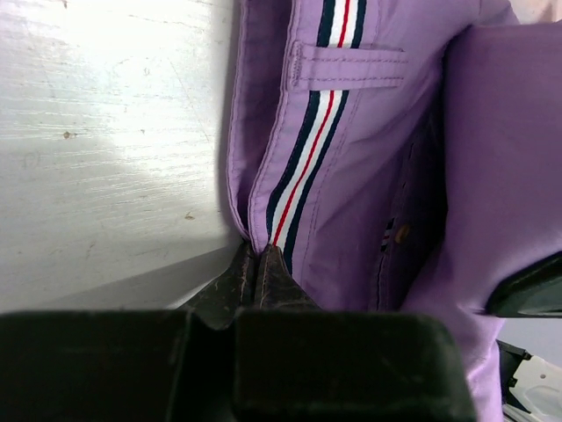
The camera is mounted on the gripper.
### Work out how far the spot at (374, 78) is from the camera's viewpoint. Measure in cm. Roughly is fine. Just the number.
13

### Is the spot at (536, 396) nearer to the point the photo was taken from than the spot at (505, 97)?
no

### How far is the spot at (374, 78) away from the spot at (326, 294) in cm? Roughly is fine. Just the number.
11

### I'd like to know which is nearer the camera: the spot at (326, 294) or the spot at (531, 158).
spot at (531, 158)

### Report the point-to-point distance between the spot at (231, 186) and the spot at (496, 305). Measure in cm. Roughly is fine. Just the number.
10

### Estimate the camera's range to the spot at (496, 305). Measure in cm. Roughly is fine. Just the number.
12

